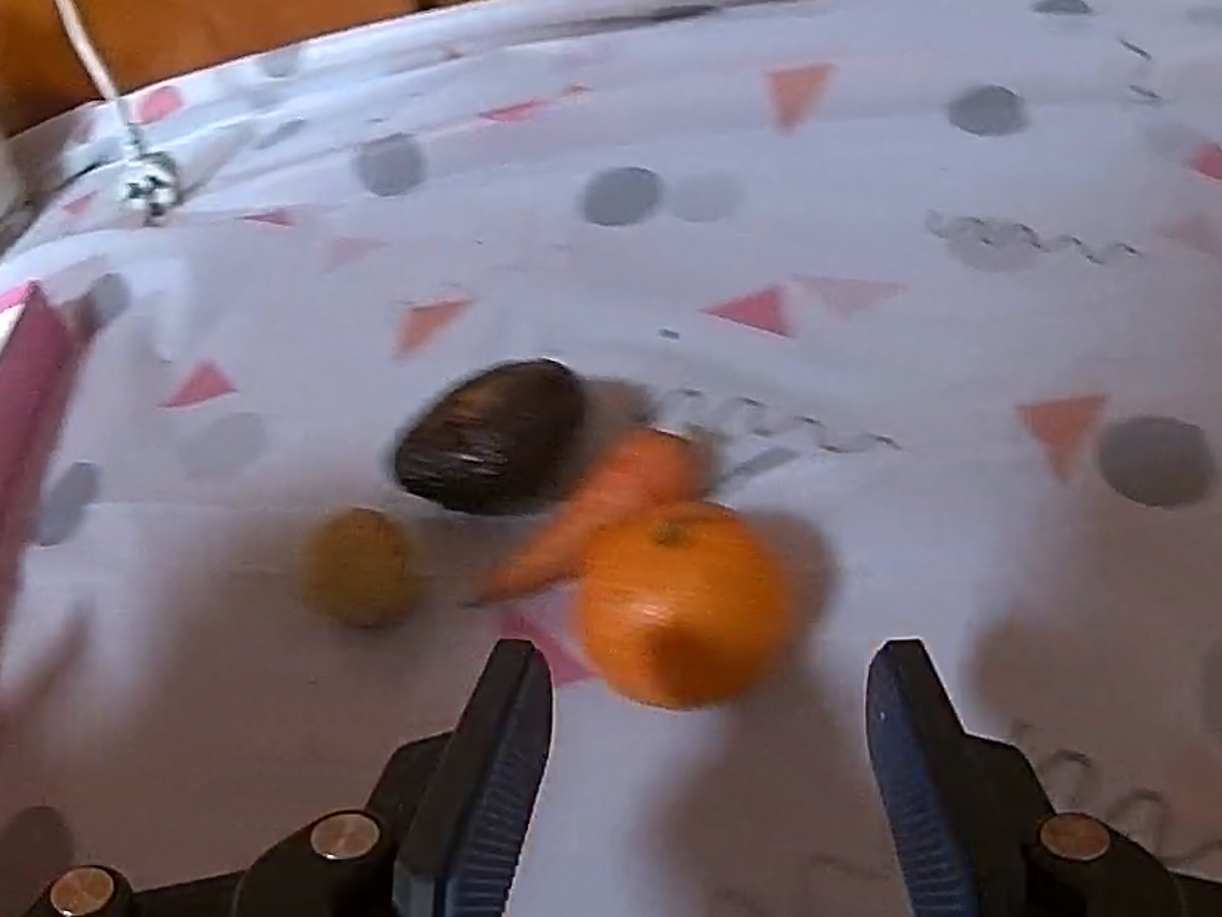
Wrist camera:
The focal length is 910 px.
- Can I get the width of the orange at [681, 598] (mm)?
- 38 millimeters
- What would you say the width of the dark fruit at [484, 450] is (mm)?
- 42 millimeters
